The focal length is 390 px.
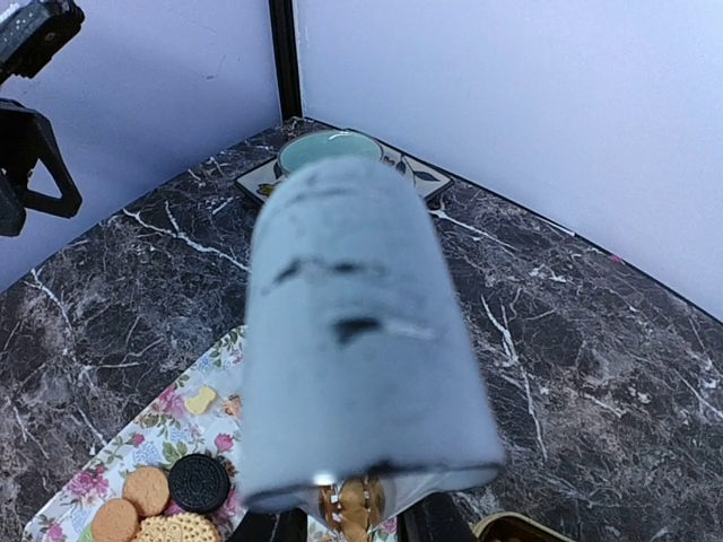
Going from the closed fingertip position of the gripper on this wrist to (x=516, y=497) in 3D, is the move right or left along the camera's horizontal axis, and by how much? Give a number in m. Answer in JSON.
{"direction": "right", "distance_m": 0.122}

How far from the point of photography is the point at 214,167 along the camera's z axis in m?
0.549

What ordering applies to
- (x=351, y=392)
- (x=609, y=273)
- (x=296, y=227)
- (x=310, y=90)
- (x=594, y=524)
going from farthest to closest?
(x=310, y=90) > (x=609, y=273) > (x=594, y=524) > (x=296, y=227) > (x=351, y=392)

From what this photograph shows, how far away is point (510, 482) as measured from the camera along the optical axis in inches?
9.57

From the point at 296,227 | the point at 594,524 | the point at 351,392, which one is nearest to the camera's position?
the point at 351,392

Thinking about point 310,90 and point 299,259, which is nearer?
point 299,259

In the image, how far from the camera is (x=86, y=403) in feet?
0.935

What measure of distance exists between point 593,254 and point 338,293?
1.449 feet

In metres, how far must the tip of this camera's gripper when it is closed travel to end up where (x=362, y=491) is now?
0.026

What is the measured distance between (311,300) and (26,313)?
0.477 meters

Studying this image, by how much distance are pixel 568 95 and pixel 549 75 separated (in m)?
0.032

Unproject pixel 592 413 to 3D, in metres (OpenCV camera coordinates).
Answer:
(0.208, 0.122, 0.274)

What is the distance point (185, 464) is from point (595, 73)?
53.7cm

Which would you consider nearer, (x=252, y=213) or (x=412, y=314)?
(x=412, y=314)

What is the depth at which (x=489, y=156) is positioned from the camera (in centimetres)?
49.2

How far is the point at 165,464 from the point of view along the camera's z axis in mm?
252

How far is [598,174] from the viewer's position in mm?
393

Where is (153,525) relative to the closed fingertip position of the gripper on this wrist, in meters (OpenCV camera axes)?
(-0.139, 0.126, 0.113)

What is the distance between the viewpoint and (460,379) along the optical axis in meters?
0.078

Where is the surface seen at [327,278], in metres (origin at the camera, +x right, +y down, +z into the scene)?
(-0.005, 0.001, 0.084)

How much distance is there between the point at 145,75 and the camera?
0.462 metres

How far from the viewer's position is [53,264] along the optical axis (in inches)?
16.27

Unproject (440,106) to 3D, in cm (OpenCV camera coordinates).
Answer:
(12.5, -23.1, 50.0)

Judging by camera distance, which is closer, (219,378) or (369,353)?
(369,353)

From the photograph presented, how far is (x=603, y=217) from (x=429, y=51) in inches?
12.43

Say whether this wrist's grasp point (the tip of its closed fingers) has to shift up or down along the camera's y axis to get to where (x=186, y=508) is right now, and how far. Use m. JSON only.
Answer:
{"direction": "down", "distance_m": 0.112}
